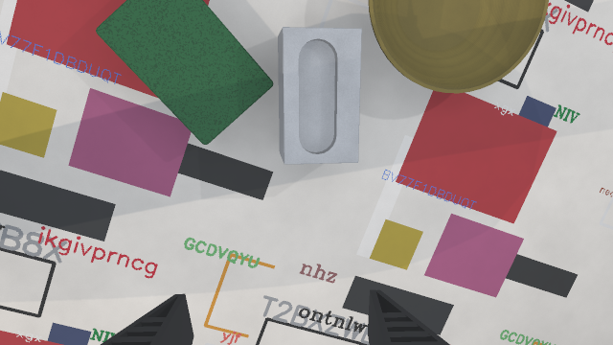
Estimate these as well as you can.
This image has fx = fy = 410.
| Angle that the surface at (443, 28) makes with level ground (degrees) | 0° |
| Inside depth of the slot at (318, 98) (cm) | 1 cm |
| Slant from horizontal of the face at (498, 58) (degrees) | 54° |
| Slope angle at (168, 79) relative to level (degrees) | 0° |
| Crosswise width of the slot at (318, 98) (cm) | 3 cm |
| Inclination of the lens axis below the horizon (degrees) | 76° |
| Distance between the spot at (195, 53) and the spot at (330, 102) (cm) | 10 cm |
